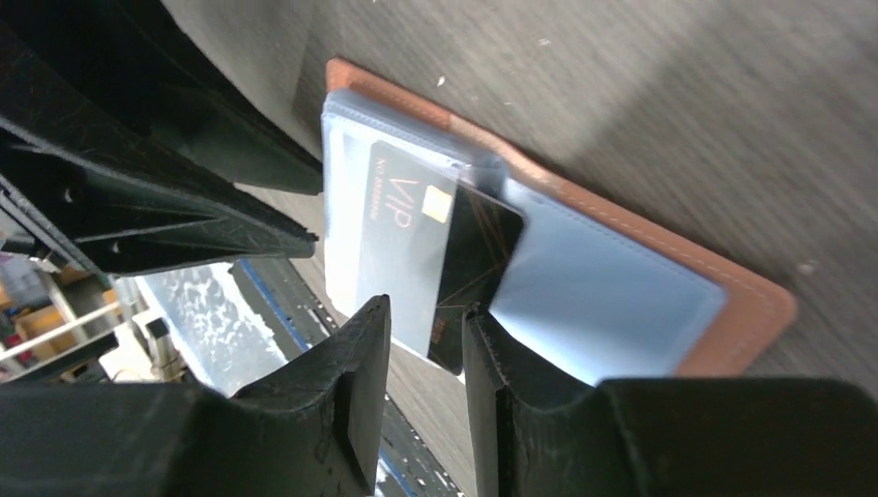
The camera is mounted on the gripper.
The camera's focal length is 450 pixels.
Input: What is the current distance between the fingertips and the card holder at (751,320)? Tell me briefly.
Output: Around 90 mm to the card holder at (751,320).
